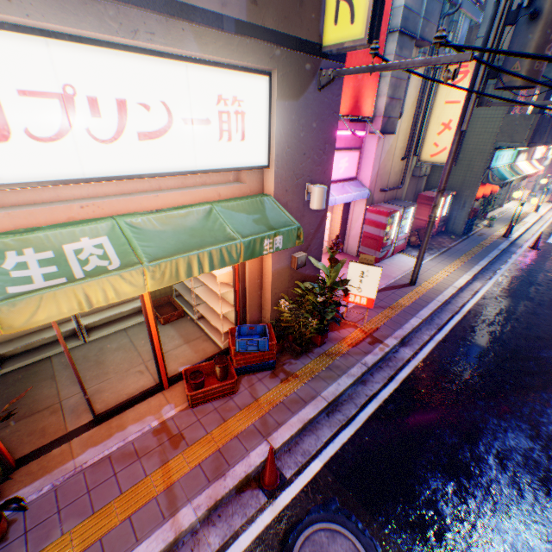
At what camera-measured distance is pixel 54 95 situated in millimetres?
2736

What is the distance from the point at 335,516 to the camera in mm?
3943

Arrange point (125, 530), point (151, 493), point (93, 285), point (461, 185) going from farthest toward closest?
point (461, 185) → point (151, 493) → point (125, 530) → point (93, 285)

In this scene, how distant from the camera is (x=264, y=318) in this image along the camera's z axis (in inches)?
253

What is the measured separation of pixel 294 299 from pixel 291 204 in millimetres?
2316

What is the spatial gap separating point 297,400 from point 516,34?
889 centimetres

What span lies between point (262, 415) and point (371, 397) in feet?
7.61

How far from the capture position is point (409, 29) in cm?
769

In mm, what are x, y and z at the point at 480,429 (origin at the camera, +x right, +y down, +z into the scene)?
(3833, 2881, 5164)

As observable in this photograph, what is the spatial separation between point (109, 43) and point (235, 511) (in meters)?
5.98

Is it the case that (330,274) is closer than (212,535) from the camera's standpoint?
No

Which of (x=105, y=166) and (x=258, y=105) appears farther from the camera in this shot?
(x=258, y=105)

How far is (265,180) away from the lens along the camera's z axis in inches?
197

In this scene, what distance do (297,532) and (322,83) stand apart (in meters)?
6.77

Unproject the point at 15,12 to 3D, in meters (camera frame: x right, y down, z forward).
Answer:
(-2.19, -2.22, 2.32)

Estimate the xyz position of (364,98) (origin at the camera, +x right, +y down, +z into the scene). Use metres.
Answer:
(2.52, -5.05, 7.87)

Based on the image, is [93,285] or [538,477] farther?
[538,477]

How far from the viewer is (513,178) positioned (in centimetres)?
1402

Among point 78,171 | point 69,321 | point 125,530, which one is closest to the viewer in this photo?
point 78,171

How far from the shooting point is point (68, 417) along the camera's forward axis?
4902 mm

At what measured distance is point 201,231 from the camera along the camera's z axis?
3953 millimetres

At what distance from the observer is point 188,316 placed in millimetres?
7547

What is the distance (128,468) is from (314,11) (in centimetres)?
743
